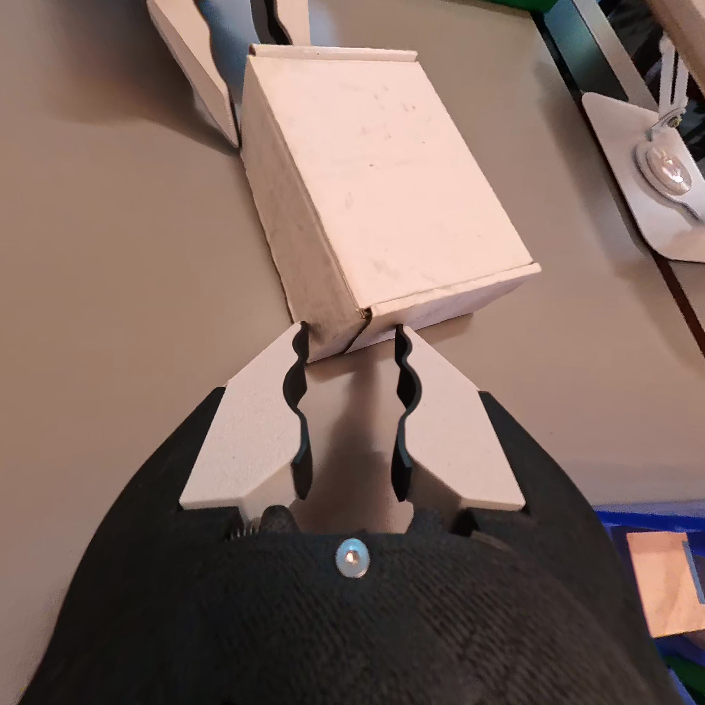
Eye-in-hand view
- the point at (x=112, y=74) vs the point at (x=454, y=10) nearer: point at (x=112, y=74)
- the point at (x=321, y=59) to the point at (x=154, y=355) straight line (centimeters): 18.0
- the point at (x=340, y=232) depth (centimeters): 12.8
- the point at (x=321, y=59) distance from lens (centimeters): 16.1
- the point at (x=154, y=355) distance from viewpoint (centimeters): 14.2
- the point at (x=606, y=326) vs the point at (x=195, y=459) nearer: point at (x=195, y=459)
